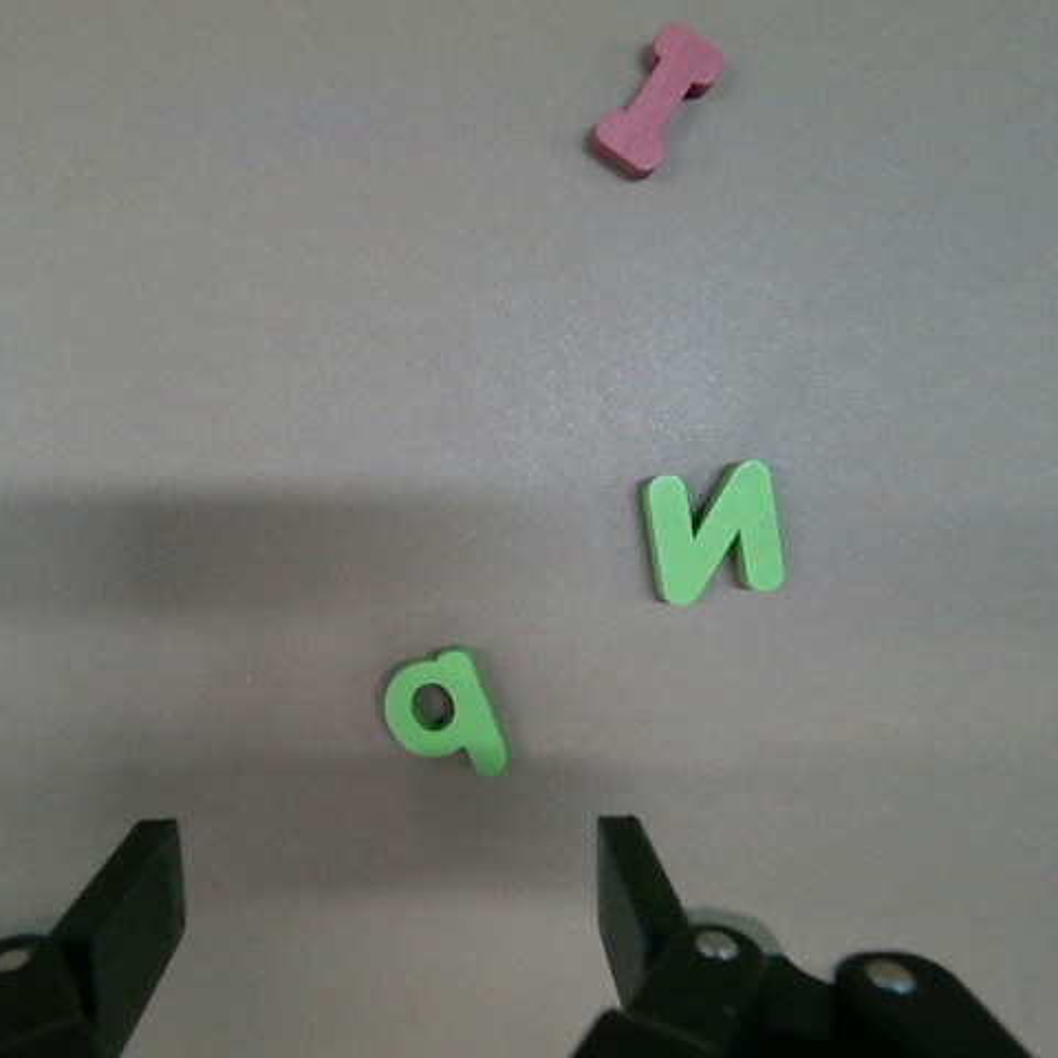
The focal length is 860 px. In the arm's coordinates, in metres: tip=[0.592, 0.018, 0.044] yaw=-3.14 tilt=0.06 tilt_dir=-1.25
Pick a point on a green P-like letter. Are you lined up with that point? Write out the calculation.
Green P-like letter: pixel (468, 728)
Going straight down, the gripper lands at: (404, 760)
Error right in the image: about 0.016 m
Error up in the image: about 0.010 m
Image right, in the arm's axes = (cos(yaw), sin(yaw)) = (cos(-3.14), sin(-3.14)) = (-1.000, -0.002)
Image up, in the arm's axes = (-sin(yaw), cos(yaw)) = (0.002, -1.000)
Move = error right * image right + error up * image up = 0.016 * (-1.000, -0.002) + 0.010 * (0.002, -1.000) = (-0.016, -0.010) m
Target = tip + move = (0.592, 0.018) + (-0.016, -0.010) = (0.576, 0.008) m
Length of the move = sqrt((-0.016)^2 + (-0.010)^2) = 0.019 m
Lined up (within 0.02 m)? 0.019 < 0.02, so yes
